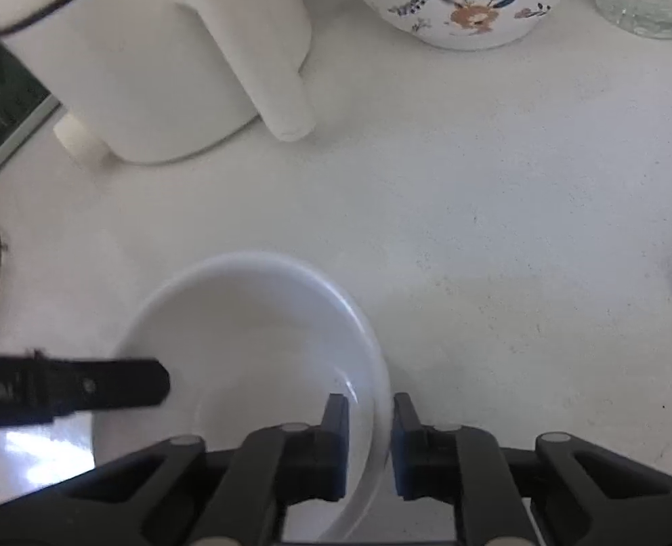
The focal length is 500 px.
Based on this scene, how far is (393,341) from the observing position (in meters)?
0.201

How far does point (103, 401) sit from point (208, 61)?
17.6cm

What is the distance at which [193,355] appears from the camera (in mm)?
180

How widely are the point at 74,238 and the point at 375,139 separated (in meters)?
0.204

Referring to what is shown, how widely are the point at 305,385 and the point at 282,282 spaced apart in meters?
0.042

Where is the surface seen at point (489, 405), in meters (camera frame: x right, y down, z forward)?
(0.058, 0.050, 0.177)

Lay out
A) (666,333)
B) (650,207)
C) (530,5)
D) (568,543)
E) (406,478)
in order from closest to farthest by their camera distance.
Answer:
(568,543)
(406,478)
(666,333)
(650,207)
(530,5)

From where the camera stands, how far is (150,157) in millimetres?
288

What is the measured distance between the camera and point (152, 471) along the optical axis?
8.1cm

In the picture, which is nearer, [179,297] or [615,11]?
[179,297]

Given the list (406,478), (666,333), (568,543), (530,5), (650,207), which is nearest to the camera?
(568,543)

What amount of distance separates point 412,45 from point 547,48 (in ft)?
0.268

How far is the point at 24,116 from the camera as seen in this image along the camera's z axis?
37.4cm

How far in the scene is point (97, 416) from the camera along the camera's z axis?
161 millimetres

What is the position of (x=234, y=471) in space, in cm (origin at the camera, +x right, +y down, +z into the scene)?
(-1.7, 3.3, 7.8)

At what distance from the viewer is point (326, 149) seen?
259 mm

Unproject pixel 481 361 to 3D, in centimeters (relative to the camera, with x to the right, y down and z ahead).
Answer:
(5.7, 3.4, 18.6)

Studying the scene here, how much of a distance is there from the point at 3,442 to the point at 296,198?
233mm

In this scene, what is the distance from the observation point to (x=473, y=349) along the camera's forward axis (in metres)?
0.189

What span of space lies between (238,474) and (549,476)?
0.179 ft

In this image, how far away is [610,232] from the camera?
7.51 inches

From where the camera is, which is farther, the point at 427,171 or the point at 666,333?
the point at 427,171

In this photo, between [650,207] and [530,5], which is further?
[530,5]
